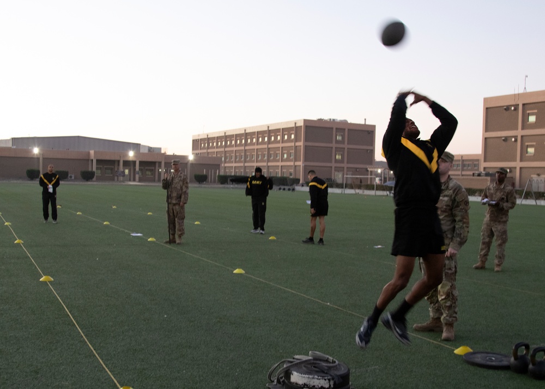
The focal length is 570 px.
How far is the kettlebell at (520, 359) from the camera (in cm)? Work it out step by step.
Edge pixels: (522, 341), (518, 373)
Physical span ≈ 27.1 cm
Span in pixels = sqrt((522 - 518)^2 + (373 - 341)^2) = 32 px
Distance = focal length * physical span / span in pixels = 570 * 27.1 / 32 = 482.7 cm
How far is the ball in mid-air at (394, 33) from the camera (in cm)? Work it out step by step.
Edge pixels: (392, 20), (392, 46)
Physical span ≈ 22.2 cm
Span in pixels = 46 - 20 = 26 px
Distance = focal length * physical span / span in pixels = 570 * 22.2 / 26 = 486.7 cm
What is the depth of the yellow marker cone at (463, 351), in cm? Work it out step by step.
Edge pixels: (455, 354), (469, 347)
Physical span ≈ 15.5 cm
Span in pixels = sqrt((469 - 455)^2 + (354 - 347)^2) = 16 px
Distance = focal length * physical span / span in pixels = 570 * 15.5 / 16 = 552.2 cm
